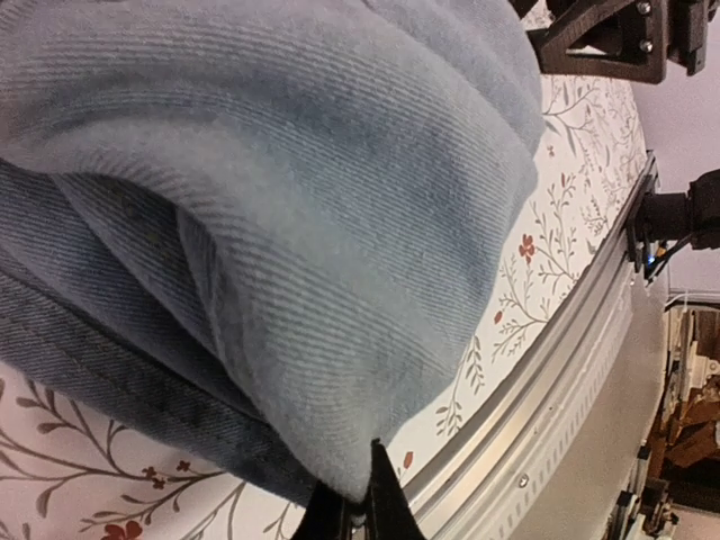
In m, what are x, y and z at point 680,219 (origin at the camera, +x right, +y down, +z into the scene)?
(0.397, -0.055, 0.352)

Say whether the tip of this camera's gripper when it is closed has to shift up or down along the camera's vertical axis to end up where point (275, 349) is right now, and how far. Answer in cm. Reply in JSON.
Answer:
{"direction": "up", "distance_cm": 3.7}

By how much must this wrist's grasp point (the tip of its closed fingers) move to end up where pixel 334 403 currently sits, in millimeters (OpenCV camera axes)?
(-4, -25, -24)

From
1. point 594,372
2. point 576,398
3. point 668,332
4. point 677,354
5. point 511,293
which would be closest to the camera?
point 511,293

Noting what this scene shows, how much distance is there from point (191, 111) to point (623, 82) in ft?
1.930

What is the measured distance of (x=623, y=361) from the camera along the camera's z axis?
368mm

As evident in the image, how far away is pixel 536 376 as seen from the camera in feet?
0.734

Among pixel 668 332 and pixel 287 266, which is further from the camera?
pixel 668 332

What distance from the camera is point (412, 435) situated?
157mm

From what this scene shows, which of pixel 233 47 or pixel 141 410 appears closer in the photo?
pixel 233 47

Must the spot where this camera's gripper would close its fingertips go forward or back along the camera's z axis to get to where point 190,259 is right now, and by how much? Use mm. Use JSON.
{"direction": "back", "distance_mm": 23}

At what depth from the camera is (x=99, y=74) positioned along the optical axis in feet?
0.165

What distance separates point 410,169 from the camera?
0.080 meters

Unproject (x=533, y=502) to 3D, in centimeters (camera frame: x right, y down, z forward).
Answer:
(13.9, 18.6, 23.9)

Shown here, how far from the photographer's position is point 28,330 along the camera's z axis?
6.9 cm

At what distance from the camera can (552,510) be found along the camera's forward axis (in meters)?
0.270

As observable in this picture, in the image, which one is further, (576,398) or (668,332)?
(668,332)

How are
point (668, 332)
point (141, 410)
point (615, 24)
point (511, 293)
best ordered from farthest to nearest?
point (668, 332)
point (511, 293)
point (615, 24)
point (141, 410)

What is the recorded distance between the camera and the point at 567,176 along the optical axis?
0.253 metres

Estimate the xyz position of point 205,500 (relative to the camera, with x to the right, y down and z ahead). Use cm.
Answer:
(-4.9, 7.7, 10.3)

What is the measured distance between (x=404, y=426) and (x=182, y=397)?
0.322 feet

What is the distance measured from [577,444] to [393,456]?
245 mm

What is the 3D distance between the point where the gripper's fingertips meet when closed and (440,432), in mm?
89

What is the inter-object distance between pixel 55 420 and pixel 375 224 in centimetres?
10.1

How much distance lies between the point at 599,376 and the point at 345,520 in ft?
1.121

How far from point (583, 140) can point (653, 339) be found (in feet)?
1.416

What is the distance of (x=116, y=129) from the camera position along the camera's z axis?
55 millimetres
